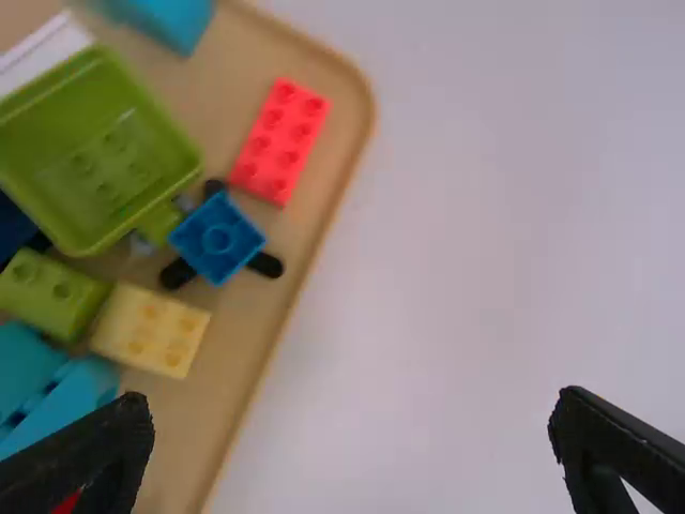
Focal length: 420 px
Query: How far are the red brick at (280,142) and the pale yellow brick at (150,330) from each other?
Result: about 11.0 cm
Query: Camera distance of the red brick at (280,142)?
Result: about 21.4 cm
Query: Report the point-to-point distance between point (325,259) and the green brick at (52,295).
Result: about 12.5 cm
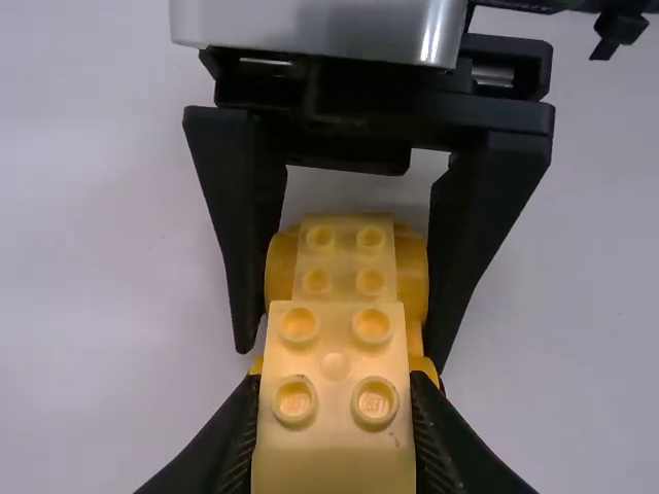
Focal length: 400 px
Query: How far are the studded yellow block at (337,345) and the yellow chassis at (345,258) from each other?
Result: about 3.0 cm
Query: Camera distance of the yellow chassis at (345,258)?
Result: about 11.1 cm
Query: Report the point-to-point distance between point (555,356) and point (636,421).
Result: about 3.0 cm
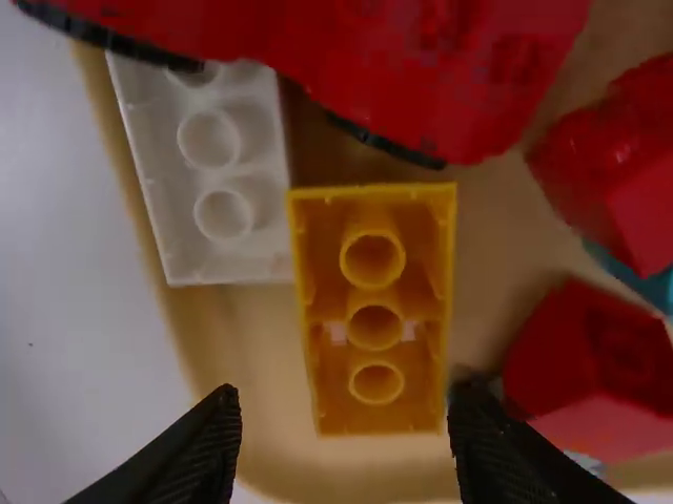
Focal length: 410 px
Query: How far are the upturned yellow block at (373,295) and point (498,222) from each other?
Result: about 4.0 cm
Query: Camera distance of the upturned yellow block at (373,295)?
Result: about 8.9 cm
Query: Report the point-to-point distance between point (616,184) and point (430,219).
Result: about 3.3 cm
